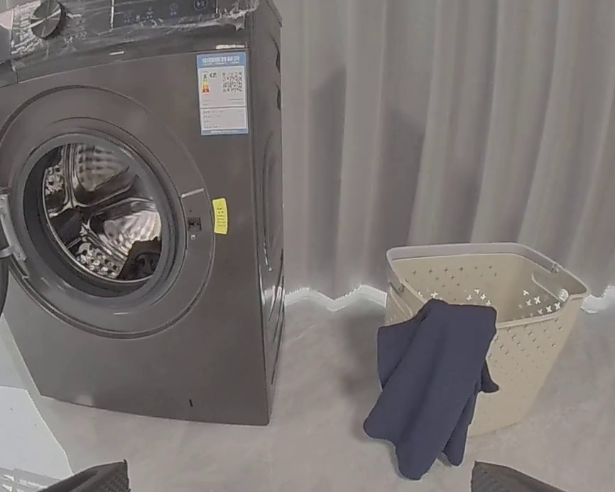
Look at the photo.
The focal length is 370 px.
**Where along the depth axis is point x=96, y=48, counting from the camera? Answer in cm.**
44 cm

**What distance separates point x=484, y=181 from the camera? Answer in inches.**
41 in

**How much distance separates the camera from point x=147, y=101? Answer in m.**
0.48 m

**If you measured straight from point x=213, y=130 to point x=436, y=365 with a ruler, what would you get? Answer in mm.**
486 mm

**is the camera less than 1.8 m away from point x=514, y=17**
yep

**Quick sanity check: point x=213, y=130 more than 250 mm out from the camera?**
yep

